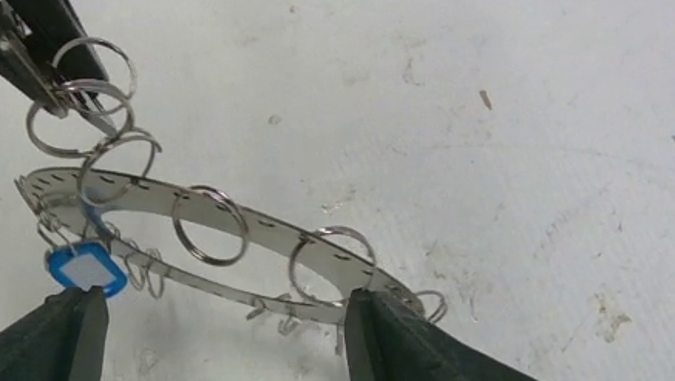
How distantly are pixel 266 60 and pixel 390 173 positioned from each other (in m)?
0.101

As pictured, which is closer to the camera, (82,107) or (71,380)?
(71,380)

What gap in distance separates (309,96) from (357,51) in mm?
39

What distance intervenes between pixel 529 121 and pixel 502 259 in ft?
0.253

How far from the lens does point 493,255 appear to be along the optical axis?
0.324m

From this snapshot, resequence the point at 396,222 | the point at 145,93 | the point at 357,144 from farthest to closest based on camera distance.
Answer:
the point at 145,93, the point at 357,144, the point at 396,222

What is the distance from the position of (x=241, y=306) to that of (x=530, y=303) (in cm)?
13.1

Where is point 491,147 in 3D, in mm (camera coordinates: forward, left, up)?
(350, -75, 21)

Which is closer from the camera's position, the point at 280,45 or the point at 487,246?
the point at 487,246

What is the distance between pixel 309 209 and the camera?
1.114 feet

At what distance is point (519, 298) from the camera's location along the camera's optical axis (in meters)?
0.314

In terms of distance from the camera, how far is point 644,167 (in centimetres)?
34.1

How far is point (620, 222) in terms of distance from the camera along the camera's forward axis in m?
0.328

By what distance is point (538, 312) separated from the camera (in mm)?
310

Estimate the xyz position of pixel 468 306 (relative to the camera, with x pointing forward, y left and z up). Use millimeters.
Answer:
(313, -58, -53)

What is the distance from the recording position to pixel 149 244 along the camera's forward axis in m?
0.335

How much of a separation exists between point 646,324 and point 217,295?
0.624ft

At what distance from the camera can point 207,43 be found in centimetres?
39.3

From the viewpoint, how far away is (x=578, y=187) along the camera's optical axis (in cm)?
33.8

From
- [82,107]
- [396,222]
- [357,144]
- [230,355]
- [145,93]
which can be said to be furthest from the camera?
[145,93]

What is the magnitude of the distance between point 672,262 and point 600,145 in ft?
0.212

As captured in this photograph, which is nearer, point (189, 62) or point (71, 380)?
point (71, 380)

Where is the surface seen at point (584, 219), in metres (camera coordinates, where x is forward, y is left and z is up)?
(0.330, -0.113, -0.014)
